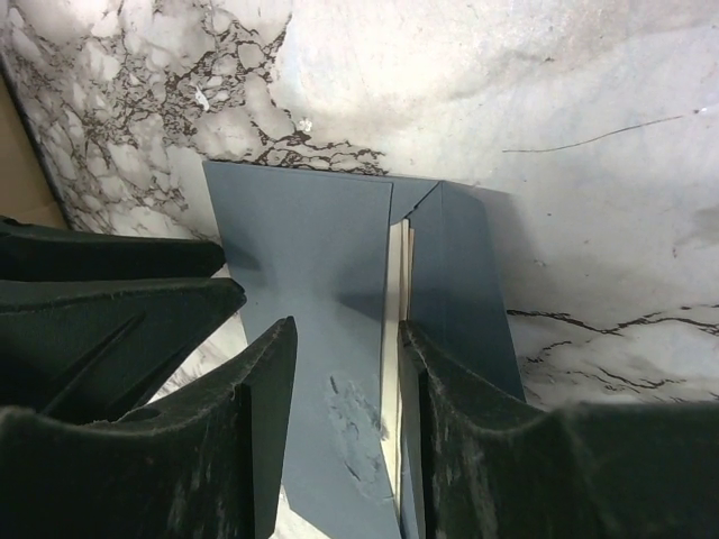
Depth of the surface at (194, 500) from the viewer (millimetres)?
64
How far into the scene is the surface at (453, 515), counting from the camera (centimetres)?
6.9
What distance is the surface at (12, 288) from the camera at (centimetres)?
13.5
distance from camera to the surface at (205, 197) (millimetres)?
197
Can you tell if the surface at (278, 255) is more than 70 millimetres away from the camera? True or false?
True
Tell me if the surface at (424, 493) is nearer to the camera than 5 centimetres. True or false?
False
